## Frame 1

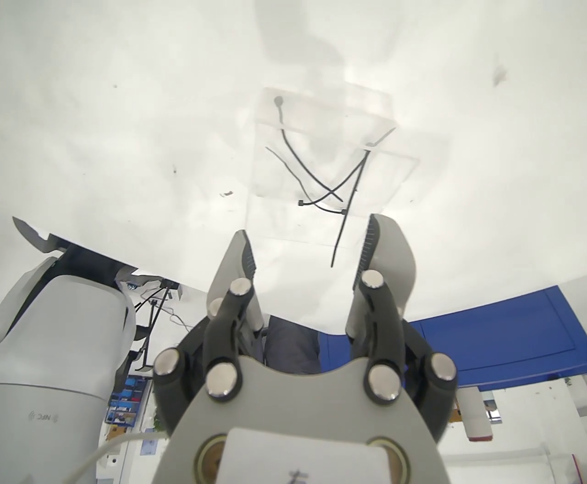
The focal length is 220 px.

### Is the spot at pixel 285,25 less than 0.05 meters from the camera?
no

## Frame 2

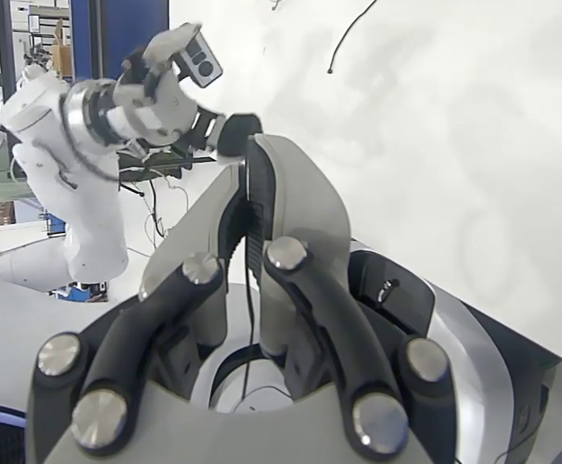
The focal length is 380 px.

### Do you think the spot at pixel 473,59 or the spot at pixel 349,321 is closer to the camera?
the spot at pixel 349,321

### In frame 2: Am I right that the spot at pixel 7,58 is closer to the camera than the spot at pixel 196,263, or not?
no

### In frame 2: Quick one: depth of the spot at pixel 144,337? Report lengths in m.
0.075 meters

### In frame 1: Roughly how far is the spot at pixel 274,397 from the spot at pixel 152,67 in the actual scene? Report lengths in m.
0.164 meters

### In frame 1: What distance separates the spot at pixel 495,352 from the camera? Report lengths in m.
0.441 meters

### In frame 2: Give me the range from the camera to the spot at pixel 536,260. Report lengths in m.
0.292 meters

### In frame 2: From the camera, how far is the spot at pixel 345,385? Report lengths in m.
0.072 meters

